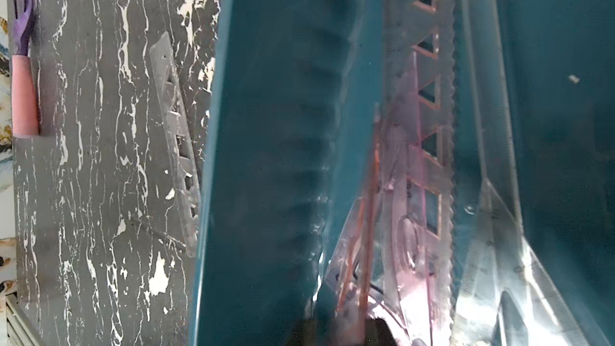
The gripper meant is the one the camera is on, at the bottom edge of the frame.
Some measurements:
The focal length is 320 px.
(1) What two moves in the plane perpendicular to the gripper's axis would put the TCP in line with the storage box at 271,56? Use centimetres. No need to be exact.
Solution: Move 3 centimetres left and 6 centimetres up.
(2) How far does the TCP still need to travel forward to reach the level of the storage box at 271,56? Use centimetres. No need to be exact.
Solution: 6 centimetres.
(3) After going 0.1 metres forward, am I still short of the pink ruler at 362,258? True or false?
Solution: False.
